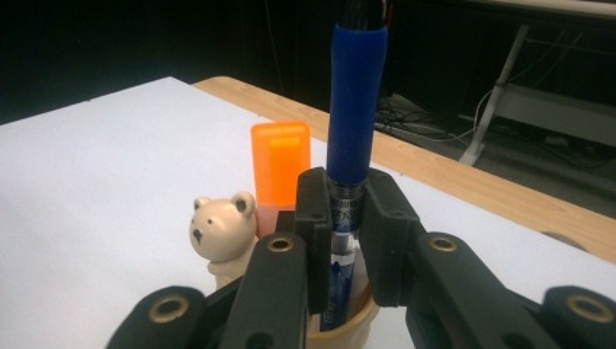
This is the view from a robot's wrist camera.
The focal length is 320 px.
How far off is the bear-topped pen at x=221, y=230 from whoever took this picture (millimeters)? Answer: 119mm
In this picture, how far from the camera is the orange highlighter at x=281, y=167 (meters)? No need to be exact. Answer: 0.14m
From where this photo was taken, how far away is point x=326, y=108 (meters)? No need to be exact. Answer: 1.49m
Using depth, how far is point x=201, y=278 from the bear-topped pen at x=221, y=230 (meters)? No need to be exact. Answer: 0.12m
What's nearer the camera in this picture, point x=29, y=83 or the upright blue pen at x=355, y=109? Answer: the upright blue pen at x=355, y=109
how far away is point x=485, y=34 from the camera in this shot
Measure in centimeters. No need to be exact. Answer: 135cm
